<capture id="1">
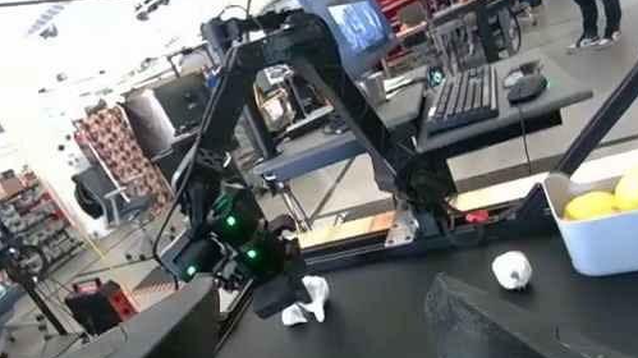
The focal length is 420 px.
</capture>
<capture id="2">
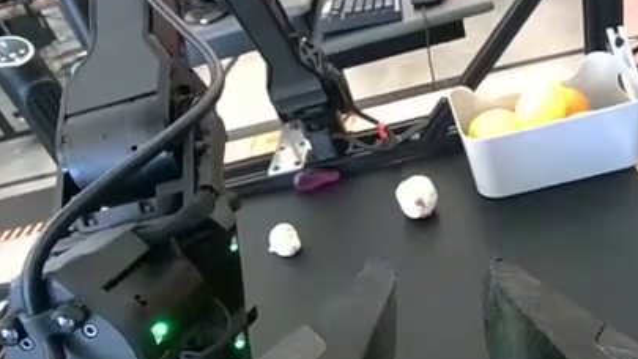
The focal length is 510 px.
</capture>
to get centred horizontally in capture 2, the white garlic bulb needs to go left.
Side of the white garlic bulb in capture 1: right.
